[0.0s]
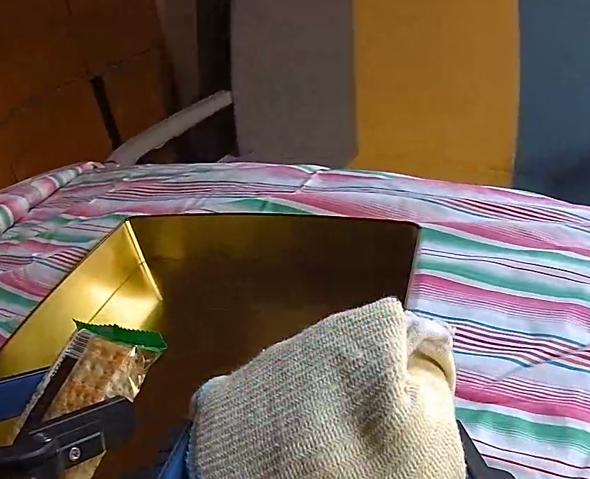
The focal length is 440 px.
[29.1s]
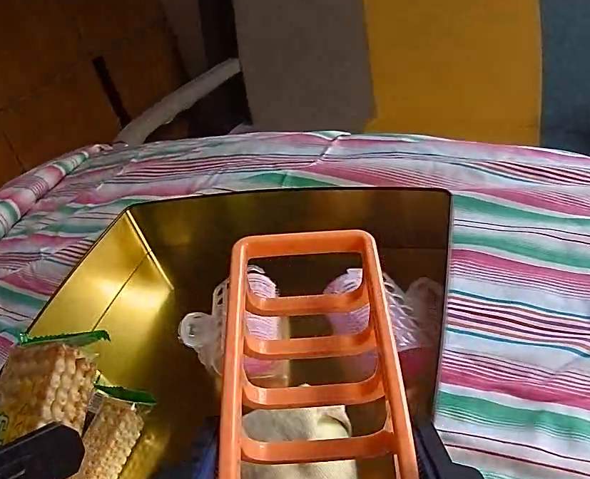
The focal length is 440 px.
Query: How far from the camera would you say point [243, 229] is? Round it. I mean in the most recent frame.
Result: Roughly 0.34 m from the viewpoint.
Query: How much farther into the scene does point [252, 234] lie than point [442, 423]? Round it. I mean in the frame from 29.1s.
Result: About 0.14 m.
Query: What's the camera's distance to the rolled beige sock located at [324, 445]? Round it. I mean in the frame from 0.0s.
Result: It's 0.08 m away.
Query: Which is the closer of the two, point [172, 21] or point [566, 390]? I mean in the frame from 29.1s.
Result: Point [566, 390] sits closer.
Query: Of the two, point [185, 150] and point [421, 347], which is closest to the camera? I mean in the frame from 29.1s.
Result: The nearer one is point [421, 347].
